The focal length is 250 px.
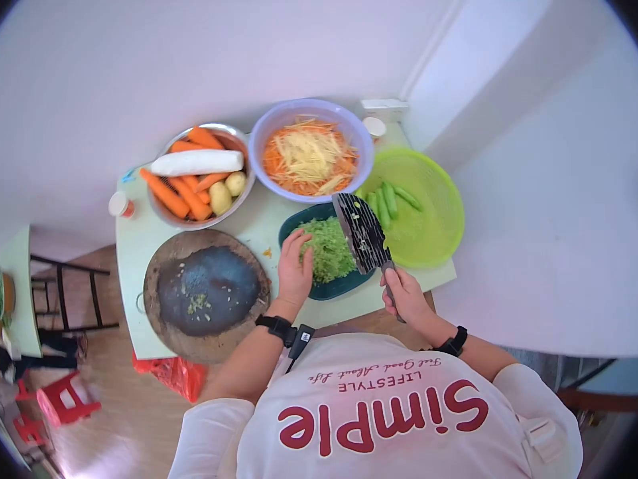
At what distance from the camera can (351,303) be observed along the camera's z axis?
0.643 meters

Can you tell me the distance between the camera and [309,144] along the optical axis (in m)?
0.565

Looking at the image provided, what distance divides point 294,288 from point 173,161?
432 mm

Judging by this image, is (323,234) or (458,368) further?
(323,234)

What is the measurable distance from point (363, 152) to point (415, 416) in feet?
1.923

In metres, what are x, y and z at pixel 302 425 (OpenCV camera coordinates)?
(-0.014, 0.177, 0.182)

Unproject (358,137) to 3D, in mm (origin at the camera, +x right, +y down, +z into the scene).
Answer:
(107, -272, 606)

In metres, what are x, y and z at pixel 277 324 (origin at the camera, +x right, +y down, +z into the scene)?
(-0.071, 0.148, 0.404)

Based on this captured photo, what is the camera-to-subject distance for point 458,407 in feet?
0.559

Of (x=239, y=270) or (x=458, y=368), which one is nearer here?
(x=458, y=368)

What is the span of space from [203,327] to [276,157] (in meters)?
0.464

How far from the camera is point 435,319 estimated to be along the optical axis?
1.204 ft

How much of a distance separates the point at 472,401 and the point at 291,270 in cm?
35.9

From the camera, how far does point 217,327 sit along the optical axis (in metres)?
0.518

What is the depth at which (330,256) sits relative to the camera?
23.65 inches

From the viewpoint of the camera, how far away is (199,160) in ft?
1.710

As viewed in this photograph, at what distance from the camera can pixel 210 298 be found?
0.532 meters

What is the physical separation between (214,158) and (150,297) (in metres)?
0.391

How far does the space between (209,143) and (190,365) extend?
1.047m

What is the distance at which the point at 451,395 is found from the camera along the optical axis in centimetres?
18.7
